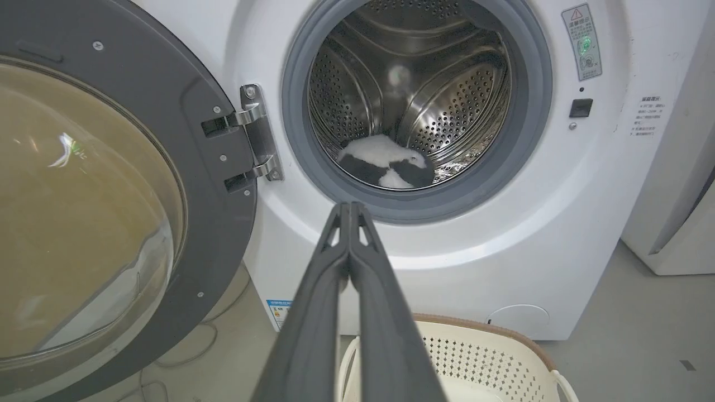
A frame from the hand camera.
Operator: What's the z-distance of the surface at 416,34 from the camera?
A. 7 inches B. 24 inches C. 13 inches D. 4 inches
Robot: B.
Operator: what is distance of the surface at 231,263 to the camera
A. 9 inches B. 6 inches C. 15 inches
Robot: C.
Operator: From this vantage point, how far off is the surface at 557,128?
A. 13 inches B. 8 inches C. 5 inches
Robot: A.
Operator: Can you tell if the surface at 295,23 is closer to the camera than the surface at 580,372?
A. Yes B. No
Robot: A.
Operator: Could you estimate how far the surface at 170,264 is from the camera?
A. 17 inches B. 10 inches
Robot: B.
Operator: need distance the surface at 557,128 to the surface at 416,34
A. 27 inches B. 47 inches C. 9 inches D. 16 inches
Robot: D.
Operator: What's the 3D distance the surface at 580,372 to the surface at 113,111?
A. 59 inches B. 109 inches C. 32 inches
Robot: C.
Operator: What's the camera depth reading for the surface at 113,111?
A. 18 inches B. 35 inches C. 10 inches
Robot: C.
